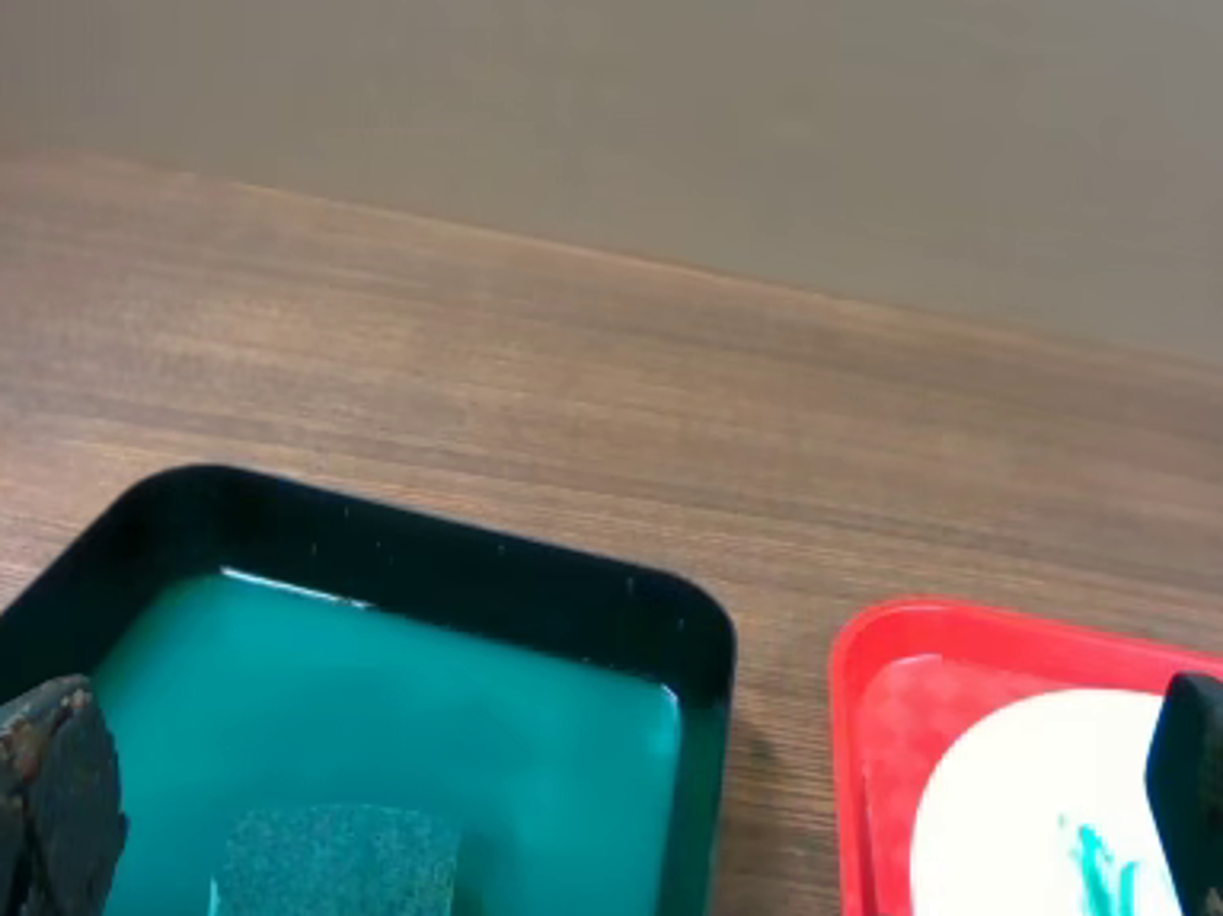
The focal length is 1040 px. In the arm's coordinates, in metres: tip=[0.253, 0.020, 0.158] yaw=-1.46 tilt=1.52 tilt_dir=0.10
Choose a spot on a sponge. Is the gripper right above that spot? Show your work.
Sponge: at (333, 872)
Spot straight below the gripper: below the picture
Offset right in the picture: about -0.043 m
Offset up in the picture: about 0.075 m
Picture right, in the arm's axes = (cos(yaw), sin(yaw)) = (cos(-1.46), sin(-1.46)) = (0.111, -0.994)
Picture up, in the arm's axes = (-sin(yaw), cos(yaw)) = (0.994, 0.111)
Move = offset right * picture right + offset up * picture up = -0.043 * (0.111, -0.994) + 0.075 * (0.994, 0.111) = (0.070, 0.051) m
Target = tip + move = (0.253, 0.020) + (0.070, 0.051) = (0.323, 0.071) m
Length of the move = sqrt(0.070^2 + 0.051^2) = 0.087 m
Lined up (within 0.02 m)? 0.087 >= 0.02, so no
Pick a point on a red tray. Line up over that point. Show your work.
Red tray: at (937, 655)
Spot straight below the gripper: below the picture
Offset right in the picture: about 0.134 m
Offset up in the picture: about 0.196 m
Picture right, in the arm's axes = (cos(yaw), sin(yaw)) = (cos(-1.46), sin(-1.46)) = (0.111, -0.994)
Picture up, in the arm's axes = (-sin(yaw), cos(yaw)) = (0.994, 0.111)
Move = offset right * picture right + offset up * picture up = 0.134 * (0.111, -0.994) + 0.196 * (0.994, 0.111) = (0.210, -0.111) m
Target = tip + move = (0.253, 0.020) + (0.210, -0.111) = (0.463, -0.091) m
Length of the move = sqrt(0.210^2 + (-0.111)^2) = 0.238 m
Lined up to begin with (within 0.02 m)? 0.238 >= 0.02, so no
